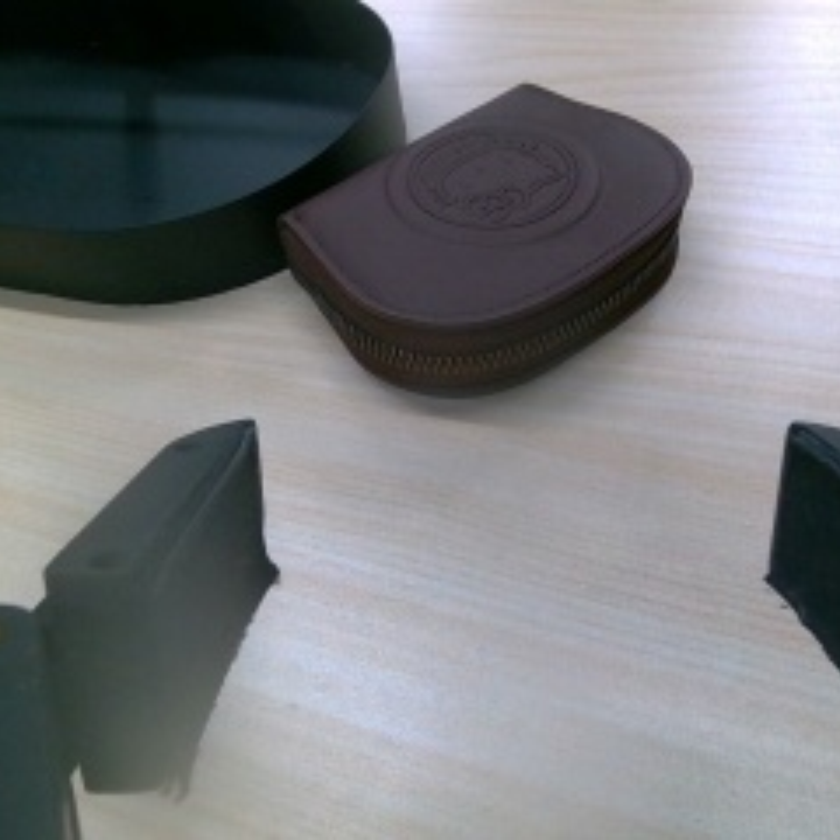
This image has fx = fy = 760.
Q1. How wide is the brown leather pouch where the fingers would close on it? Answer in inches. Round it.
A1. ~4in.

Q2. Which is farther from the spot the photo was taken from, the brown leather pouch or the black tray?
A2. The black tray.

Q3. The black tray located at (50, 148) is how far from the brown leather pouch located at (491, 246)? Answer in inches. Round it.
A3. ~8in.

